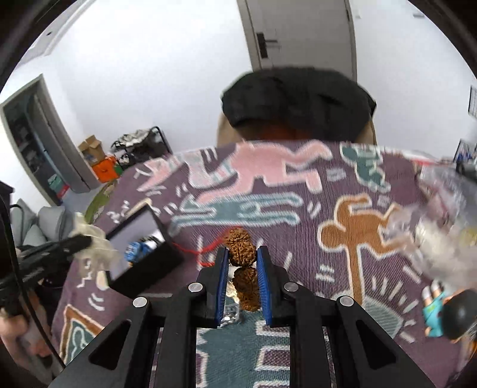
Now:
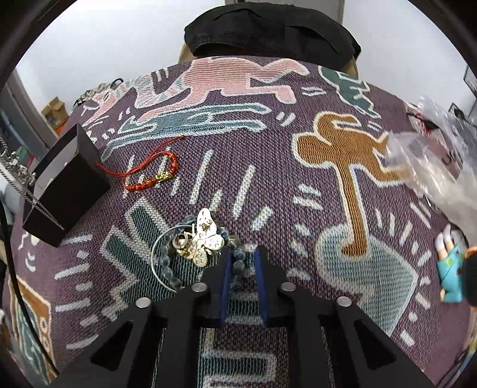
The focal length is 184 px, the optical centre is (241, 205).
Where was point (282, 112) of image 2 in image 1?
[311, 203]
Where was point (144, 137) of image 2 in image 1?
[207, 221]
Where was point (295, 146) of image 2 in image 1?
[319, 236]
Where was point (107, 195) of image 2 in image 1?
[181, 266]
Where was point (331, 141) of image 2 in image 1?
[345, 226]
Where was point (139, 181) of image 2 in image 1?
[211, 260]
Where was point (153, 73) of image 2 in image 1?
[202, 151]
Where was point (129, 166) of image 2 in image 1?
[199, 246]
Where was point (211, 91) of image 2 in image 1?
[255, 177]
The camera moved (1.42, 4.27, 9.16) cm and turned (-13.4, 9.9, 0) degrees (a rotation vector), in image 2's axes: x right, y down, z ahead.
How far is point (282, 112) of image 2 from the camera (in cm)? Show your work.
Match in image 1: (311, 203)
Lens distortion: too large to triangulate
Estimated depth: about 20.4 cm
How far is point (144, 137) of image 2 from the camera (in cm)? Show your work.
Match in image 1: (207, 221)
Lens distortion: too large to triangulate
Estimated depth: about 20.0 cm
